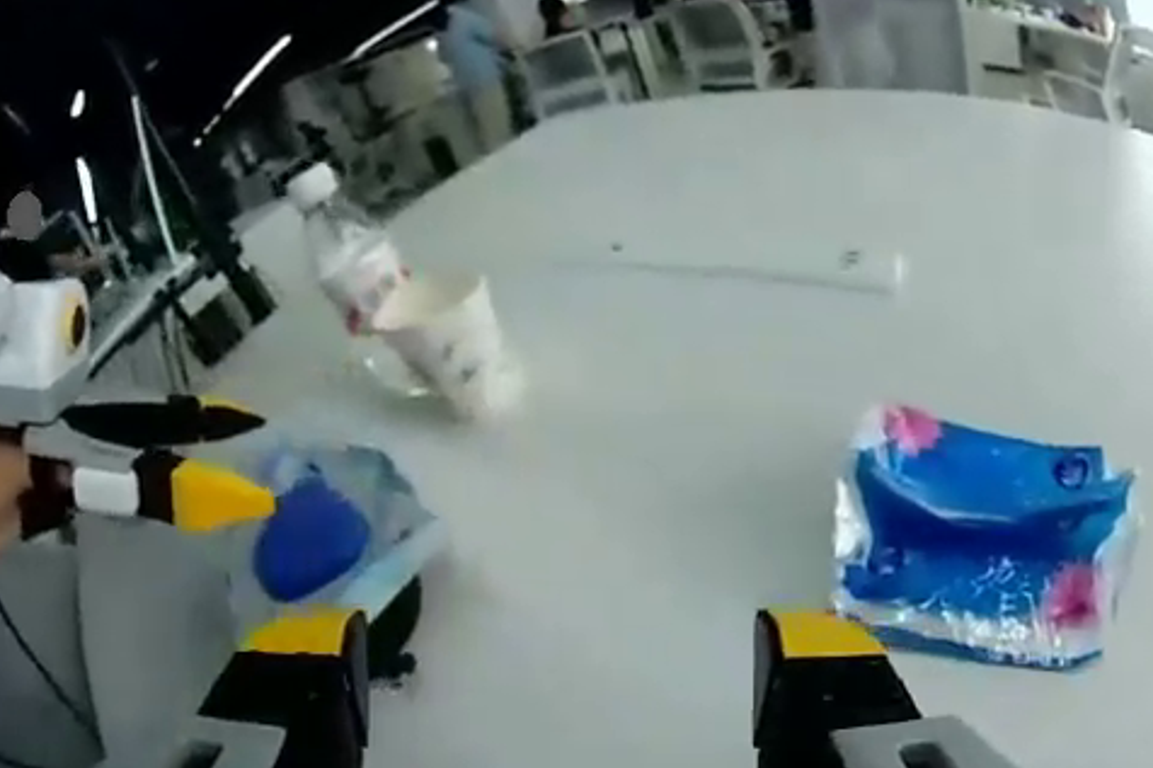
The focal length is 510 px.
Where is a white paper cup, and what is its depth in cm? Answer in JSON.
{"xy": [437, 321], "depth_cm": 27.3}
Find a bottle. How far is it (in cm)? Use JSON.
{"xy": [357, 265], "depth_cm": 30.2}
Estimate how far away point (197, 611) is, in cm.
27.4
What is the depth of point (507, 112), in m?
3.331
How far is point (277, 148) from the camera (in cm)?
408.1
